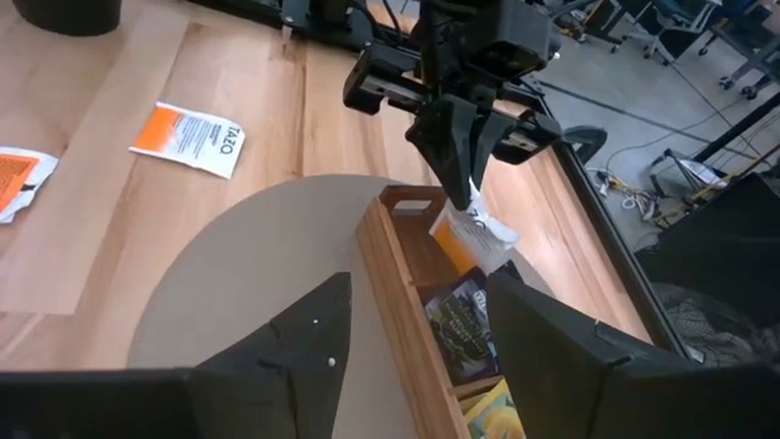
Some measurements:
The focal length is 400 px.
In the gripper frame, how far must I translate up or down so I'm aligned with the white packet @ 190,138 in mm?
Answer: Up by 2 millimeters
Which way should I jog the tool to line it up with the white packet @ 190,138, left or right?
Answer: Left
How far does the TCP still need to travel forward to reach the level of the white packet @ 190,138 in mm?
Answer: 255 millimeters
